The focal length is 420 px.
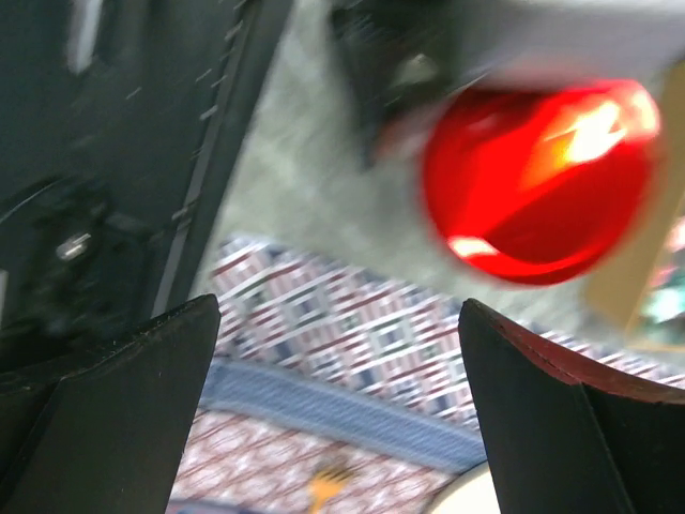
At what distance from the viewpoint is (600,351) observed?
30.6 cm

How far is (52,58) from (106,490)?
20.6cm

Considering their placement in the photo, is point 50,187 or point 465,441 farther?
point 465,441

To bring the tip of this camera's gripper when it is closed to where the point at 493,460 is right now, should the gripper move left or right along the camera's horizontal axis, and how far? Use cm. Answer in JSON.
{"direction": "right", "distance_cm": 4.4}

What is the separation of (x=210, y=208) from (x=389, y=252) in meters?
0.109

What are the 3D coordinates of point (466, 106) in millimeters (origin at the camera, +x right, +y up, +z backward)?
(30, 39, -111)

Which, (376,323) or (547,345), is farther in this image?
(376,323)

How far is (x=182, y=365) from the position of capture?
0.394 feet

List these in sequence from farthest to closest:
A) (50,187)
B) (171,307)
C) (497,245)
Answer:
(171,307) → (50,187) → (497,245)

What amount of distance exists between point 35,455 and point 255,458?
0.885 feet

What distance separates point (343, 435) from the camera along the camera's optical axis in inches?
12.15

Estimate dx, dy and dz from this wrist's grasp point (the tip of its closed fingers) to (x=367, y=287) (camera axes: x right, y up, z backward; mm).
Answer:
(16, -2, -117)

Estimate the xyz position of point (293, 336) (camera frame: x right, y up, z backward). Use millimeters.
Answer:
(-37, -53, -274)

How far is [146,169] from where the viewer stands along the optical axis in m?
0.226

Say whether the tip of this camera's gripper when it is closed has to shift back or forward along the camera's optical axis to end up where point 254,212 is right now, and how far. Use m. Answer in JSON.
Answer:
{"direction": "forward", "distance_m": 0.093}

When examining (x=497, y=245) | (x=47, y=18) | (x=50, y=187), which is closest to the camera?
(x=497, y=245)

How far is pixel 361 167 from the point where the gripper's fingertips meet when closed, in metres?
0.114

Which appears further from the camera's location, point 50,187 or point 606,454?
point 50,187

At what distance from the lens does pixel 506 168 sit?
11.5 centimetres

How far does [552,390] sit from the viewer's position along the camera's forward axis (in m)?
0.078

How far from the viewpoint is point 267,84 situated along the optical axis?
0.720 ft

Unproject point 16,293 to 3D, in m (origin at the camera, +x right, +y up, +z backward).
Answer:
(-0.191, -0.022, -0.238)

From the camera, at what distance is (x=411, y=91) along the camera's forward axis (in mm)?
223

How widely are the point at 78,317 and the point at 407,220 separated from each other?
203 mm

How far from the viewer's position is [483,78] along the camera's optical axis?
0.083 metres

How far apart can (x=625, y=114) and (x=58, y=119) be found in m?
0.244

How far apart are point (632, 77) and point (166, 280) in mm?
245
